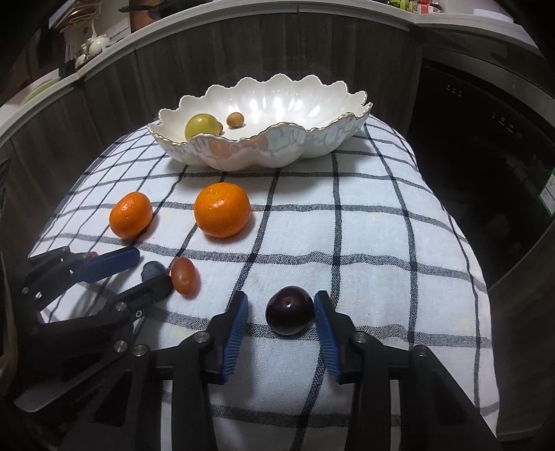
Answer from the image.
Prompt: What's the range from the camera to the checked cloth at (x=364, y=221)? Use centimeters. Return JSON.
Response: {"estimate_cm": 16.5}

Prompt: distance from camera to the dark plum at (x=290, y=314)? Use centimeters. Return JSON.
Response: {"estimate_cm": 10.4}

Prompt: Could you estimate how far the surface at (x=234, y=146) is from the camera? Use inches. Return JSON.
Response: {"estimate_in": 6.2}

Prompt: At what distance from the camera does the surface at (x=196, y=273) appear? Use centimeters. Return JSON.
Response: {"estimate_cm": 14.6}

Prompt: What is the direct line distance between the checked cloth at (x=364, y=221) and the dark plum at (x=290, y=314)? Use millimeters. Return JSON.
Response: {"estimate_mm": 103}

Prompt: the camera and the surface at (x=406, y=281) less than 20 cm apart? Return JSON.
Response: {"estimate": true}

